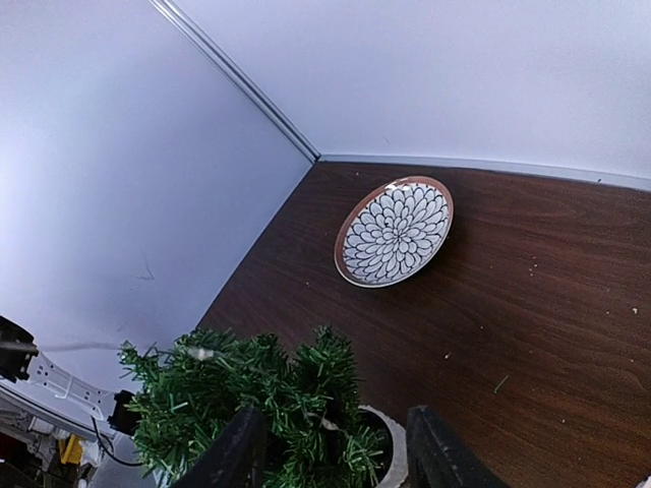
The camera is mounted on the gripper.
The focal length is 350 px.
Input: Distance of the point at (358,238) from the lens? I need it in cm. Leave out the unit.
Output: 58.0
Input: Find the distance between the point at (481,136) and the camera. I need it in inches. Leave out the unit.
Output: 19.7
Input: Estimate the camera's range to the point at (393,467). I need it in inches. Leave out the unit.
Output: 11.0
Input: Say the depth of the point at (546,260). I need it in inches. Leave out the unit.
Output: 14.2
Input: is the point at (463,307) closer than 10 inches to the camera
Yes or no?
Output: no
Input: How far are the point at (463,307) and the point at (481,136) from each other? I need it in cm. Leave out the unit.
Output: 27.9
